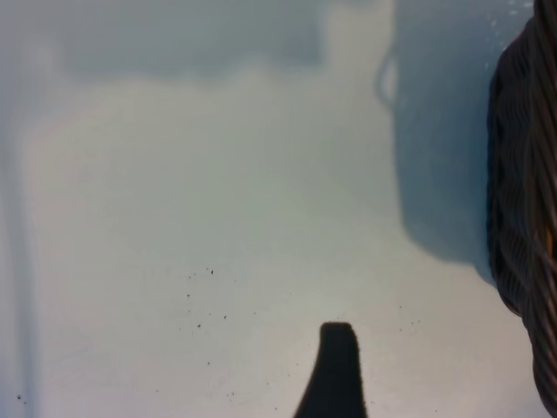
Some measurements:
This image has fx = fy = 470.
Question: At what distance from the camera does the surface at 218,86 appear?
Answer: 267 mm or so.

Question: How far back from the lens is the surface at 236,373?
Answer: It's about 301 mm away.

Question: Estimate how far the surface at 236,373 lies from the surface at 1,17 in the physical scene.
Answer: I'd say 247 mm.

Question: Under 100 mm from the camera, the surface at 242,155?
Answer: Nope.

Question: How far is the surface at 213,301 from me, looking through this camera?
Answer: That's 290 mm.

